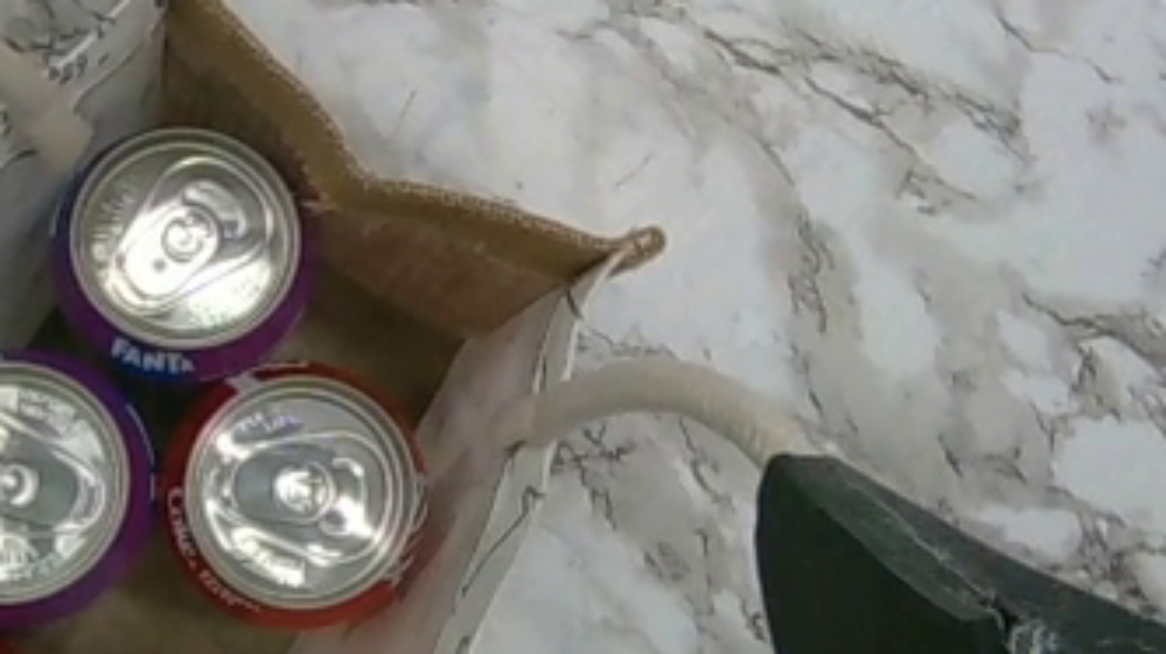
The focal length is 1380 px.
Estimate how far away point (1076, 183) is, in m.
0.512
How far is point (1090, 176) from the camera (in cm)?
51.4
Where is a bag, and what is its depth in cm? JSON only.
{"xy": [456, 306], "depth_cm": 39.0}
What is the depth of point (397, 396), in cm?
44.0
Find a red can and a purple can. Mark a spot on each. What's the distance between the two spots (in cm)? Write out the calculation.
Red can: at (292, 487), depth ~ 32.0 cm
Purple can: at (36, 445), depth ~ 31.2 cm
Offset across the image ~ 5.8 cm
Depth offset = 32.0 - 31.2 = 0.8 cm
Distance = sqrt(offset across the image**2 + depth offset**2) = sqrt(5.8**2 + 0.8**2) = 5.9 cm
